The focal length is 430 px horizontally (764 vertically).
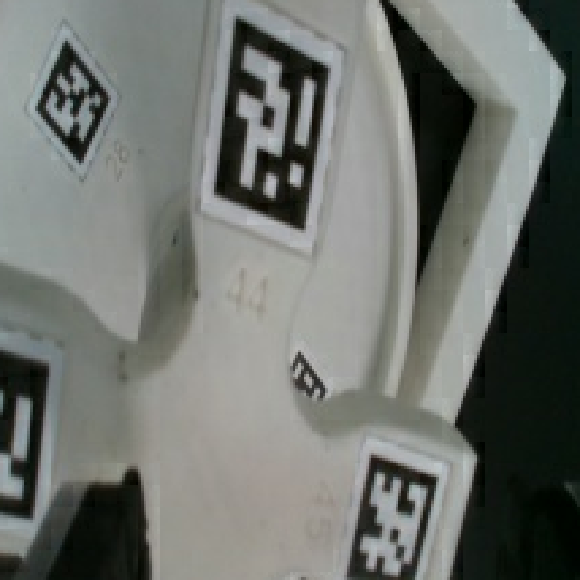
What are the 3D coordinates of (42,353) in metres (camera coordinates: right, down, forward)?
(-0.048, 0.007, 0.083)

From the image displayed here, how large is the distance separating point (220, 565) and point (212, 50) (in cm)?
6.4

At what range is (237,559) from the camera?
0.100 m

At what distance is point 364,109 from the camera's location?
199 millimetres

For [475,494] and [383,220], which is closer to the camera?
[383,220]

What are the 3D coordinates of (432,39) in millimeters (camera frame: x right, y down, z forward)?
(65, -65, 196)

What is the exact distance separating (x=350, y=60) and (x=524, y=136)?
0.467 feet

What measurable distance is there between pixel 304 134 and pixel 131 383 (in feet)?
0.149

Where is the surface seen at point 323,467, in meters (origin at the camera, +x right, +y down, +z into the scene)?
(0.008, 0.024, 0.101)

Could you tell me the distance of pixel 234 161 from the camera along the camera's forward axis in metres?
0.085

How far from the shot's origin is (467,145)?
0.216 metres

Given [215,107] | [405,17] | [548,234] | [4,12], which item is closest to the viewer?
[215,107]

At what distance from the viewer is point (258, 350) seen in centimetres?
9.2

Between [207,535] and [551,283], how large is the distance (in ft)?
0.743

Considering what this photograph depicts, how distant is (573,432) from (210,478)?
0.260 m

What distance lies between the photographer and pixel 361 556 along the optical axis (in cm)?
10.8

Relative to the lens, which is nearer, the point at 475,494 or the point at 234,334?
the point at 234,334

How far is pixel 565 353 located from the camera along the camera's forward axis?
255 millimetres

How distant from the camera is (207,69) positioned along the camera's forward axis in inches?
3.19

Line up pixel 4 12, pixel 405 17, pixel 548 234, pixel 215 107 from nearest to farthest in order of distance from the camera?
pixel 215 107 < pixel 4 12 < pixel 405 17 < pixel 548 234

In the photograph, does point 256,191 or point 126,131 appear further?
point 126,131

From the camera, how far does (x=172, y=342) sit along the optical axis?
0.092m

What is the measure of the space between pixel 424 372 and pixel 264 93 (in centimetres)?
14.8
